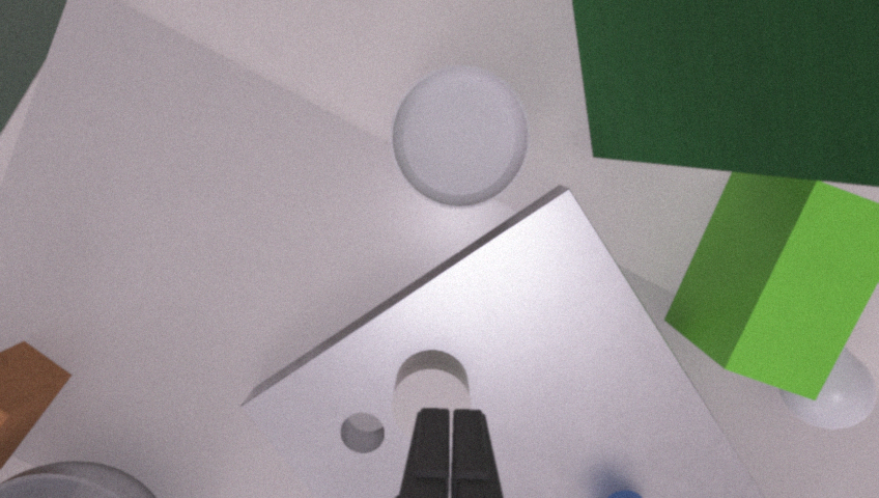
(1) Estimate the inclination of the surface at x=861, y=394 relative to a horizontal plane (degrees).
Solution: approx. 17°
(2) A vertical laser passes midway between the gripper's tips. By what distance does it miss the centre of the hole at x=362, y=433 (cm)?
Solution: approx. 6.3 centimetres
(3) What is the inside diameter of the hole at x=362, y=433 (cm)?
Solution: approx. 2.0 centimetres
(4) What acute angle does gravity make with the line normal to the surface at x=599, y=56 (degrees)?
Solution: approx. 90°
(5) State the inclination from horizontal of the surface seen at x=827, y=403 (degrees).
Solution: approx. 31°
